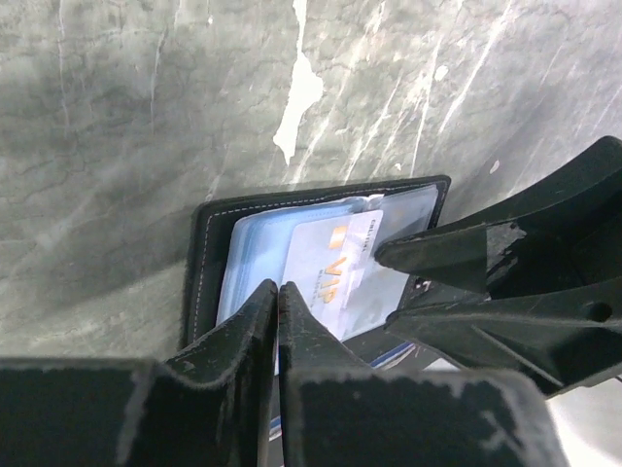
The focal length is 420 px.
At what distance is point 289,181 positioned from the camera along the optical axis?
0.169 meters

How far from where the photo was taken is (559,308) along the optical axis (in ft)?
0.549

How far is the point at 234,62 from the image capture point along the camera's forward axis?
0.130 meters

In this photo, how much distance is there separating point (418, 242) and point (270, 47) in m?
0.121

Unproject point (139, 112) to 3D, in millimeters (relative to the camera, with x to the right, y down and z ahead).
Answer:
(-49, -35, 118)

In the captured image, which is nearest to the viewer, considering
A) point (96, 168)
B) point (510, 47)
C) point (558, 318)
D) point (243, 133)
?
point (96, 168)

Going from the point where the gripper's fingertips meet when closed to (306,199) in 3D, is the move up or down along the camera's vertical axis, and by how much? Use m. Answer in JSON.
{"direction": "up", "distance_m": 0.033}

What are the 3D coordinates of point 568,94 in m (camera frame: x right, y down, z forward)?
(0.178, -0.096, 0.296)

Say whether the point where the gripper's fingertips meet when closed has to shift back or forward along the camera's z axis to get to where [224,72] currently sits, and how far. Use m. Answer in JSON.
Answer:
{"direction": "back", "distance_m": 0.020}

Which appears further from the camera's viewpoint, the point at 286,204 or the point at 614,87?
the point at 614,87

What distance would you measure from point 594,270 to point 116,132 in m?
0.210

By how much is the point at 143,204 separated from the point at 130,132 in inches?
0.95

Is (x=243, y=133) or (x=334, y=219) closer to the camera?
(x=243, y=133)

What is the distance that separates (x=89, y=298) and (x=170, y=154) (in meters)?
0.056

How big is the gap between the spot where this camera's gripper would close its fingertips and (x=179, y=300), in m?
0.043

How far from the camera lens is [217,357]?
7.9 cm

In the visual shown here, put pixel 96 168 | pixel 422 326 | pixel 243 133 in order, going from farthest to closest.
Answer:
1. pixel 422 326
2. pixel 243 133
3. pixel 96 168

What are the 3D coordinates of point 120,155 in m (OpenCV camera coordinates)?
(-0.056, -0.023, 0.121)

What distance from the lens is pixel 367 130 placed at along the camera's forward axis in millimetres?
184

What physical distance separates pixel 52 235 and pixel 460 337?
0.164 meters

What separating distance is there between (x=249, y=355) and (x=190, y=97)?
3.25 inches

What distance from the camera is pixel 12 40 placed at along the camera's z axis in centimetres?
9.3

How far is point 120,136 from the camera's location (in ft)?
0.388

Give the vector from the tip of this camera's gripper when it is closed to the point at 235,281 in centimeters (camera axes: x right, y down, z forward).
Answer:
(-1.8, 0.1, 1.8)

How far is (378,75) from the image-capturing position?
172mm

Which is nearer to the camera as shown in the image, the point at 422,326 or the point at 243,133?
the point at 243,133

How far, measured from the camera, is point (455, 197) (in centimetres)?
26.6
